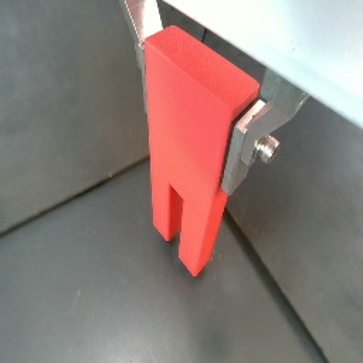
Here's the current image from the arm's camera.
### Need depth of the point at [95, 332] from the camera. Use mm. Roughly is fine. Reply in plain English.
Close to 206 mm.

### Give the depth of the block near [189, 149] relative to the camera. Use mm. Roughly is fine. Reply in plain English.
Looks like 139 mm.

### please estimate depth for the point at [304, 54]
Use mm. Roughly is fine. Reply in plain English.
Approximately 66 mm.

### Is distance camera to the dark floor near [85, 284] smaller than 100 mm?
No.

### I need to know which is nearer the camera, the point at [65, 197] or the point at [179, 294]. Reply in plain English.
I'd say the point at [179, 294].

